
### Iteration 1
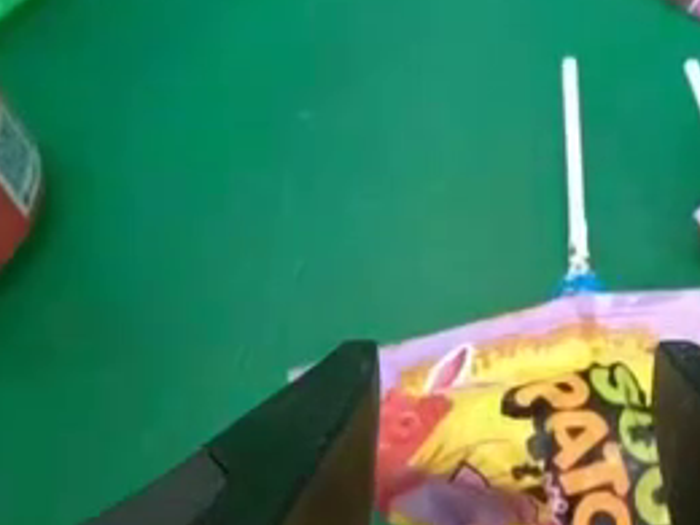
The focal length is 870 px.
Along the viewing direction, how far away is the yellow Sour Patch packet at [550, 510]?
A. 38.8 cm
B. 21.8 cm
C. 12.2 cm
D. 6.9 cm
C. 12.2 cm
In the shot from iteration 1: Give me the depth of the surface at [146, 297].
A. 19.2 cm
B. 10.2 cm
A. 19.2 cm

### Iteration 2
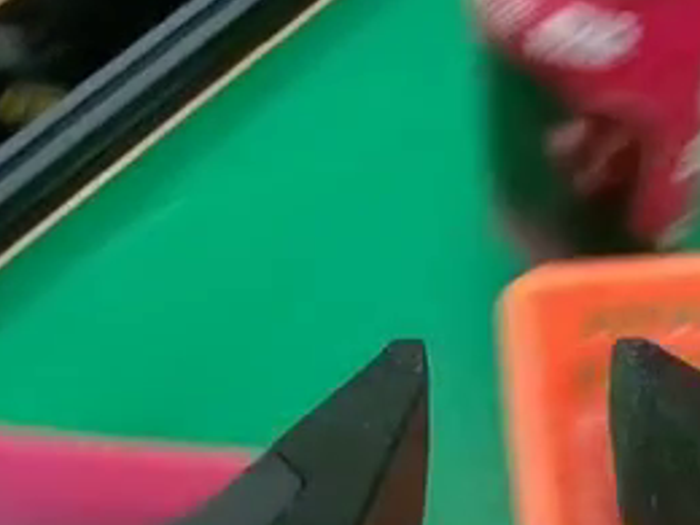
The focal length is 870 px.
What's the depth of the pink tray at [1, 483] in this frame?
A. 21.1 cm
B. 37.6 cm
A. 21.1 cm
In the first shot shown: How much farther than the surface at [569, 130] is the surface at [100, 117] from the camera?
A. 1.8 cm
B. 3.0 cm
B. 3.0 cm

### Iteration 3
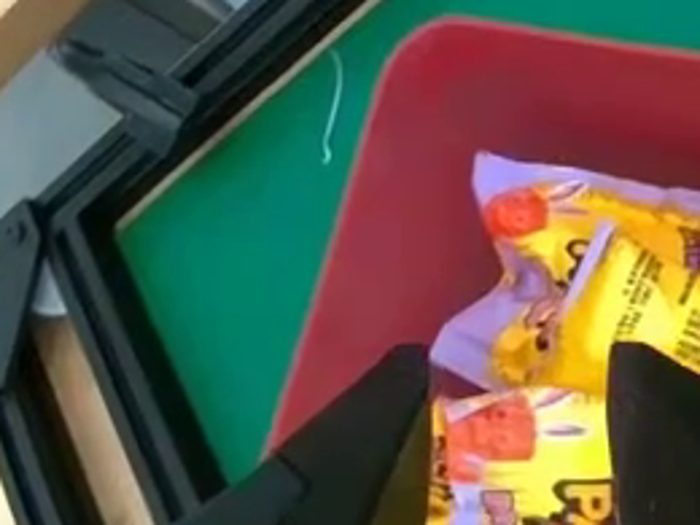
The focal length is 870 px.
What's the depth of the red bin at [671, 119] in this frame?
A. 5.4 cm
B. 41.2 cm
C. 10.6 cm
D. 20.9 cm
D. 20.9 cm
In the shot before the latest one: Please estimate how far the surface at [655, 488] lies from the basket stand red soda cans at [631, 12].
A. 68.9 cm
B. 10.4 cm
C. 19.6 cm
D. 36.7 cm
B. 10.4 cm
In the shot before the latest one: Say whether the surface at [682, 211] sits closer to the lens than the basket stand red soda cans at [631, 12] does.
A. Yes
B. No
B. No

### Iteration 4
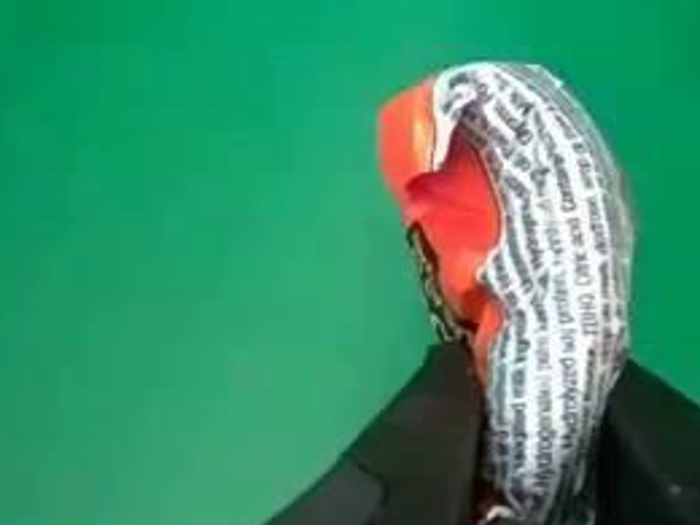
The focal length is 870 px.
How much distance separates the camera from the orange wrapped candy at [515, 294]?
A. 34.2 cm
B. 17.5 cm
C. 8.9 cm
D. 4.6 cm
C. 8.9 cm
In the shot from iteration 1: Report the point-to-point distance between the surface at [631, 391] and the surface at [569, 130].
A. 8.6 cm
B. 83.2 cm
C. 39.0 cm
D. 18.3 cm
A. 8.6 cm
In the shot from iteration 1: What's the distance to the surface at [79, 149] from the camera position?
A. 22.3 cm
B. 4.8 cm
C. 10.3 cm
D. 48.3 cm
A. 22.3 cm
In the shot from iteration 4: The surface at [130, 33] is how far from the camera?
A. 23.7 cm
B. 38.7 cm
A. 23.7 cm
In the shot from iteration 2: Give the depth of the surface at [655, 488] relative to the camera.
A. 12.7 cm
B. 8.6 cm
B. 8.6 cm
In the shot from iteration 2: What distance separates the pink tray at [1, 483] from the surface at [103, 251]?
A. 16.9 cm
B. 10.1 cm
B. 10.1 cm
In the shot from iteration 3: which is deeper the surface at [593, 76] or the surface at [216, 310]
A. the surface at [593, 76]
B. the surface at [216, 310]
B. the surface at [216, 310]
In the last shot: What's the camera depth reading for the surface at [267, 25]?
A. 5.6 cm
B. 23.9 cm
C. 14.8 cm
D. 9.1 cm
B. 23.9 cm
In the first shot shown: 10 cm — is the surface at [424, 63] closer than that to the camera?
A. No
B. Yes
A. No
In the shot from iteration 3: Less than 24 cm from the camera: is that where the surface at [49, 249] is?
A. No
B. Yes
A. No
